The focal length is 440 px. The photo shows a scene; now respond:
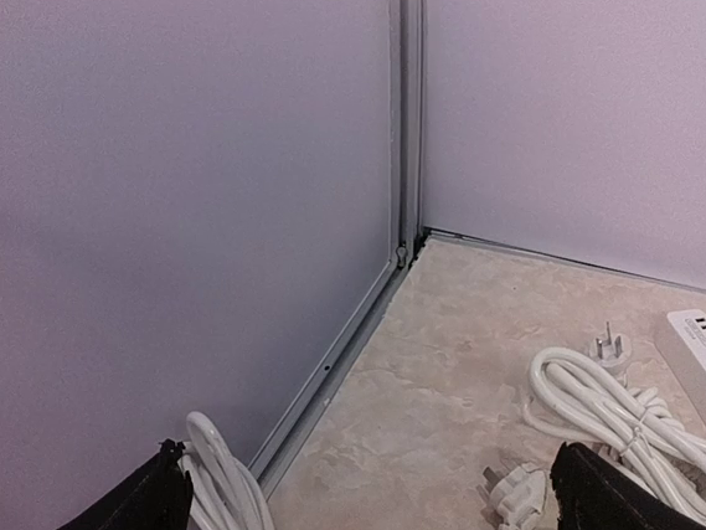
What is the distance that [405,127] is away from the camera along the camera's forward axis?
440 mm

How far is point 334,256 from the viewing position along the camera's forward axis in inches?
14.69

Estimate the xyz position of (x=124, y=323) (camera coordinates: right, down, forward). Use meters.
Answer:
(-0.101, 0.026, 0.176)

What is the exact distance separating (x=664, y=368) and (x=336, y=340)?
29.4cm

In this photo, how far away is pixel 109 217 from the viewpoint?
0.160m

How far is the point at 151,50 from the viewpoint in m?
0.157

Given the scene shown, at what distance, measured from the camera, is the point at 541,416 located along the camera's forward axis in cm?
27.2

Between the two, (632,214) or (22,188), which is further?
(632,214)

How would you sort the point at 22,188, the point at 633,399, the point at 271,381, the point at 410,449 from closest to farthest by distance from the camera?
the point at 22,188 < the point at 633,399 < the point at 410,449 < the point at 271,381

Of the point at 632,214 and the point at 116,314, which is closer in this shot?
the point at 116,314

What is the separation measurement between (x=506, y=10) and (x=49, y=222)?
411mm

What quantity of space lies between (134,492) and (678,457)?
26.1 centimetres

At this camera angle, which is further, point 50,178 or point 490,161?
point 490,161

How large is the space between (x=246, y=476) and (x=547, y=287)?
318 mm

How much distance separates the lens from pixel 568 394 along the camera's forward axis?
0.215 m

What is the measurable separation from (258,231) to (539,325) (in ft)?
0.803

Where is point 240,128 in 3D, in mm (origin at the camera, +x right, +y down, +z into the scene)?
(-61, -74, 225)

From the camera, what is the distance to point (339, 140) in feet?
1.110

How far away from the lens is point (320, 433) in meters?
0.274

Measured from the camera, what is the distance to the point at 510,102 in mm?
405

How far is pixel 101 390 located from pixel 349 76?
0.284 meters

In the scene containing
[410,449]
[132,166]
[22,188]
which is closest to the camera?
[22,188]

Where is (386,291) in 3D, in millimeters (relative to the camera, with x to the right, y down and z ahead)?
(35, 27, 457)
